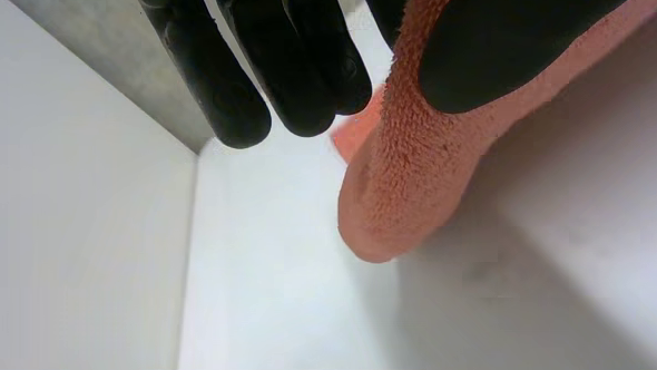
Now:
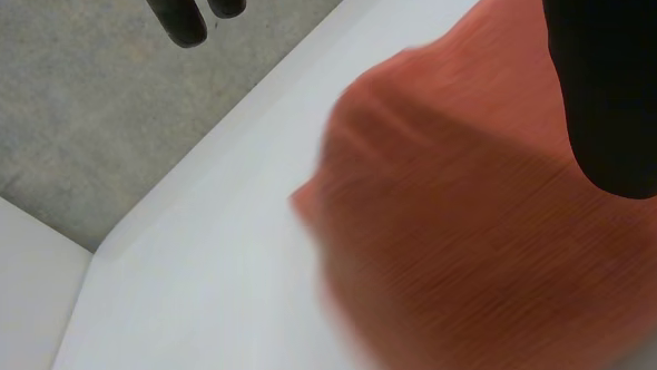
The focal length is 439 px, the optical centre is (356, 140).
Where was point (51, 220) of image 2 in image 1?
[166, 124]
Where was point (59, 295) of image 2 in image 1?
[183, 183]
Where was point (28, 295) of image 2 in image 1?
[165, 179]
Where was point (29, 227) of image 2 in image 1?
[154, 128]
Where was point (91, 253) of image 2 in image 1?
[196, 154]
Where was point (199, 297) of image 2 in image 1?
[321, 186]
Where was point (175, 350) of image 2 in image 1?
[307, 219]
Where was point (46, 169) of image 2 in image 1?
[164, 83]
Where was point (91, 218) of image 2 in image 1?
[196, 126]
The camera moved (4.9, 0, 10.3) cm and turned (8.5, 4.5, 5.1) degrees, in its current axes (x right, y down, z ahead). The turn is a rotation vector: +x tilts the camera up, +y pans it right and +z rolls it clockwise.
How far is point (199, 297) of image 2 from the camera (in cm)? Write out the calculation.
Same point in image 1: (321, 186)
Lens distortion: small
Without the rotation = (321, 186) rotated by (-8.5, -4.5, -5.1) degrees = (292, 259)
Shift in x = 292 - 199 = 93 px
Pixels from centre = 292 - 356 = -64 px
Depth = (focal length * move right - pixels from centre * move ahead) / shift = (439 * 4.9 - (-64) * 10.3) / 93 = (2151.1 - (-659.2)) / 93 = 2810.3 / 93 = 30.2 cm
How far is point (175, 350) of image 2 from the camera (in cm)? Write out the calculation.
Same point in image 1: (307, 219)
Lens distortion: small
Without the rotation = (307, 219) rotated by (-8.5, -4.5, -5.1) degrees = (280, 296)
Shift in x = 280 - 175 = 105 px
Pixels from centre = 280 - 356 = -76 px
Depth = (focal length * move right - pixels from centre * move ahead) / shift = (439 * 4.9 - (-76) * 10.3) / 105 = (2151.1 - (-782.8)) / 105 = 2933.9 / 105 = 27.9 cm
